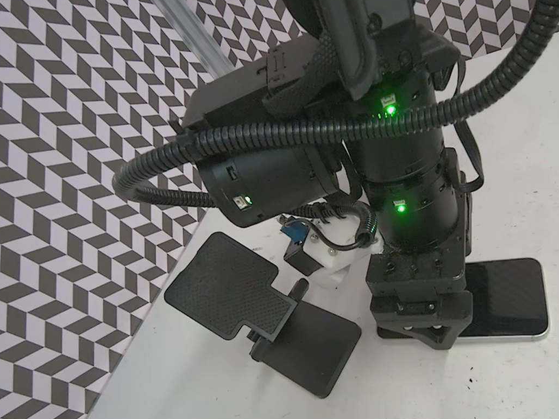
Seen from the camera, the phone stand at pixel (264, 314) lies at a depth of 31.6 cm.
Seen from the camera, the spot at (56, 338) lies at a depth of 54.0 cm.
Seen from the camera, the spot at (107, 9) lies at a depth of 64.1 cm.
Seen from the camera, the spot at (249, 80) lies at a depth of 19.0 cm.
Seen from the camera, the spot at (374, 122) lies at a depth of 16.6 cm.
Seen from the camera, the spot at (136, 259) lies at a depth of 61.9 cm.
